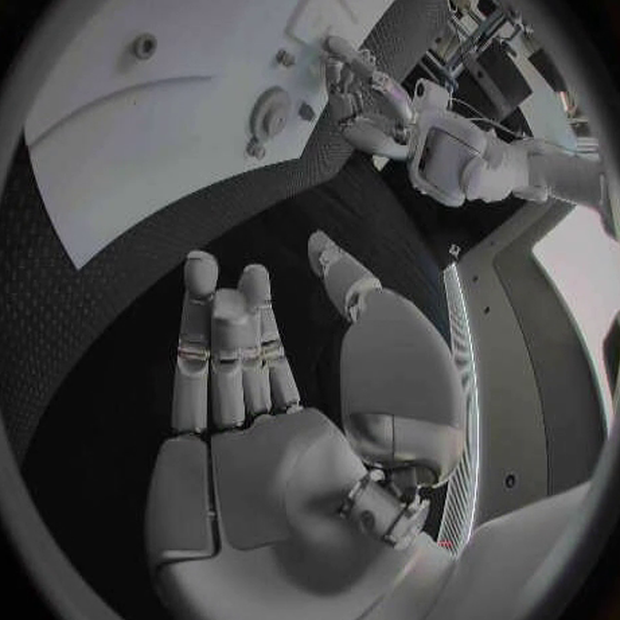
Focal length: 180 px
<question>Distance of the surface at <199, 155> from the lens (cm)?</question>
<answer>around 13.9 cm</answer>
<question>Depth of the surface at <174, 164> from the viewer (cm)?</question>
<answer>around 12.1 cm</answer>
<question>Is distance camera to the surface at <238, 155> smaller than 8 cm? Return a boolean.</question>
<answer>false</answer>
